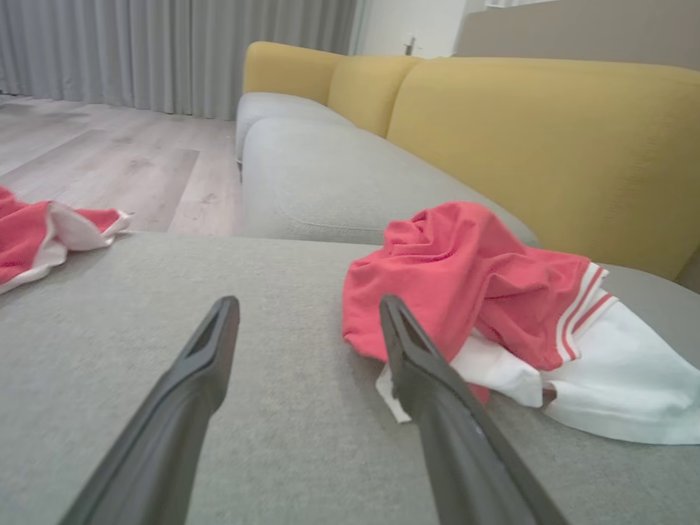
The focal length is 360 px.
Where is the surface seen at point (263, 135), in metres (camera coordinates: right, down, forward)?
(-0.279, -0.410, 1.144)

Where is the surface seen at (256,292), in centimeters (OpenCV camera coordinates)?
(-7.7, 2.5, 28.6)

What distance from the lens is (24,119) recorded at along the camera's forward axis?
2073 millimetres

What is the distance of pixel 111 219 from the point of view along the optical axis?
1.110 ft

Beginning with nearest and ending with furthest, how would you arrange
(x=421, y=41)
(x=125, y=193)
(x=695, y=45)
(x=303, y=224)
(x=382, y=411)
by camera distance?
1. (x=382, y=411)
2. (x=303, y=224)
3. (x=695, y=45)
4. (x=125, y=193)
5. (x=421, y=41)

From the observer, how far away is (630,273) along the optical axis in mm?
566

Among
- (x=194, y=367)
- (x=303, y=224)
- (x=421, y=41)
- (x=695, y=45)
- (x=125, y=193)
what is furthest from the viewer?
(x=421, y=41)

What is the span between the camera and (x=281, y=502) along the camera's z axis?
0.500 ft

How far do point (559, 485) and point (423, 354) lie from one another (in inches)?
6.96

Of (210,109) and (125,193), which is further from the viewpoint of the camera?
(210,109)

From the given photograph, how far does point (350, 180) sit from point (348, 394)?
56.7 cm

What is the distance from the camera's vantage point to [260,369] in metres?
0.213

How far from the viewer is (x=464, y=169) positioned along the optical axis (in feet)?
3.525

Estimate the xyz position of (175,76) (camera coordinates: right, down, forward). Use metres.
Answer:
(-1.532, -1.644, 3.017)

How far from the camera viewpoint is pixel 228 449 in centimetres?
16.7

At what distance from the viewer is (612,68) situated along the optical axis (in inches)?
29.39

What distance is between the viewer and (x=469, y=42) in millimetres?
1637

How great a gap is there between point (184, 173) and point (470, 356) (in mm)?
1781

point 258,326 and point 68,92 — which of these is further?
point 68,92

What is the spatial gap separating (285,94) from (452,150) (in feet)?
5.913

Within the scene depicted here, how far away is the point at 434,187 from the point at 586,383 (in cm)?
60.4

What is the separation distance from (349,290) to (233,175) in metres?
1.729

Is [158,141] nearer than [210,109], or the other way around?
[158,141]
